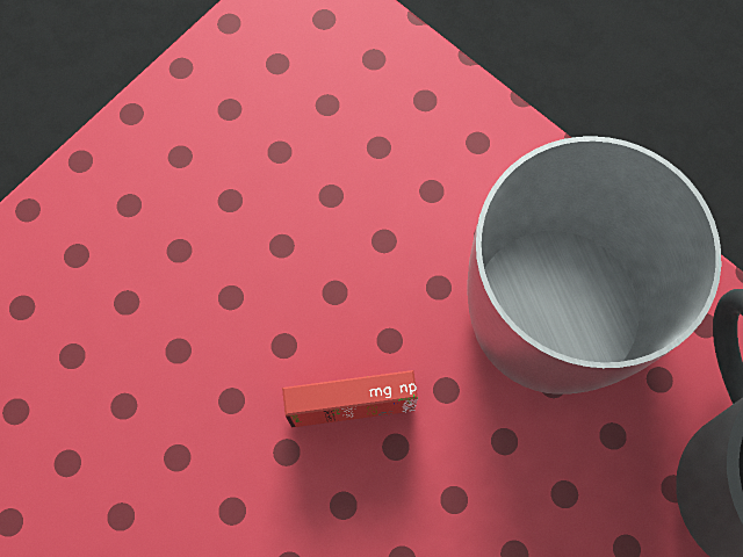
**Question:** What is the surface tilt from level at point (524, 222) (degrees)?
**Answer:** 82 deg.

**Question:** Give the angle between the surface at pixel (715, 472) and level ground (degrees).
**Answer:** 87 deg.

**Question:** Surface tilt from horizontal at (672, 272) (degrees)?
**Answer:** 86 deg.

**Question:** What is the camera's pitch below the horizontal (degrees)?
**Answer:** 73 deg.

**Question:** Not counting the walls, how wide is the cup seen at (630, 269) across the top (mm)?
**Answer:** 87 millimetres.

